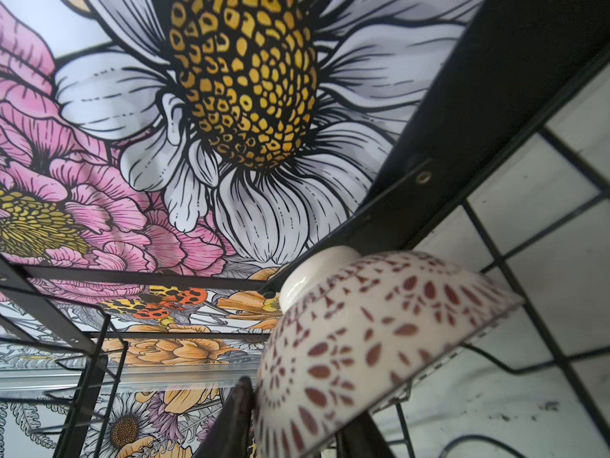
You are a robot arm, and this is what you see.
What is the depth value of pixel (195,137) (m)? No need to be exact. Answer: ~0.16 m.
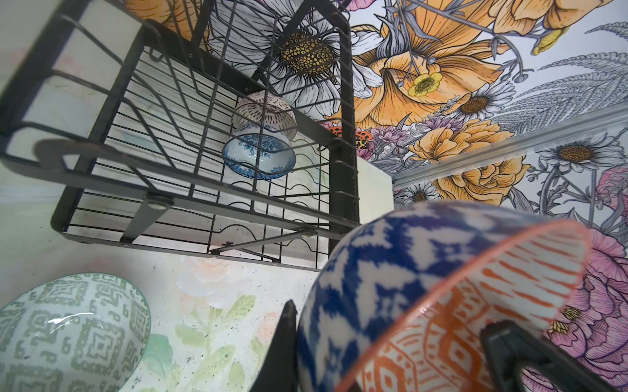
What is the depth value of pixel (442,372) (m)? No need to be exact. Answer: ~0.11 m.
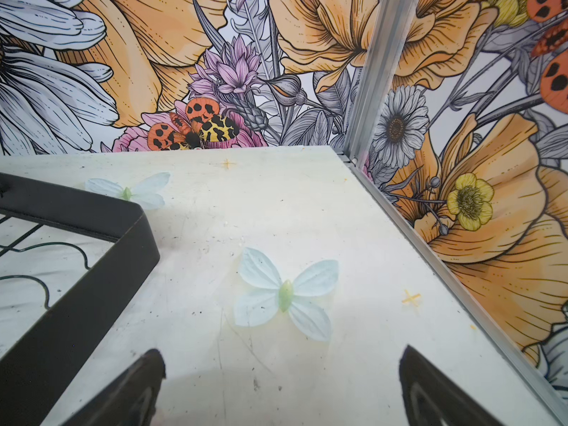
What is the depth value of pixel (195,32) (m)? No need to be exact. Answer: ~0.34 m.
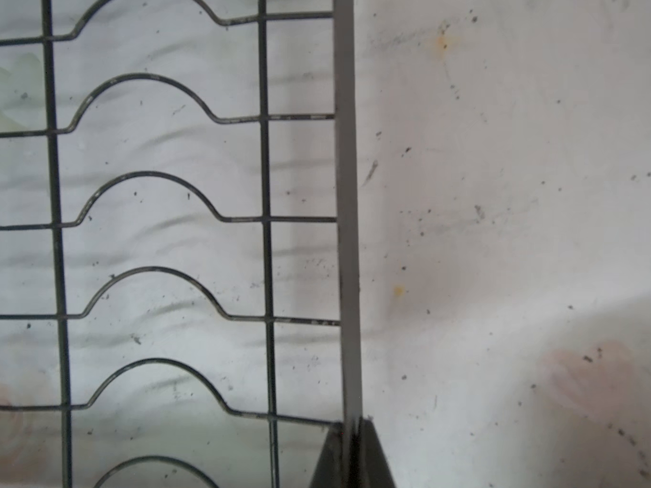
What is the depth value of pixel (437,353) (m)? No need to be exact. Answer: ~0.14 m.
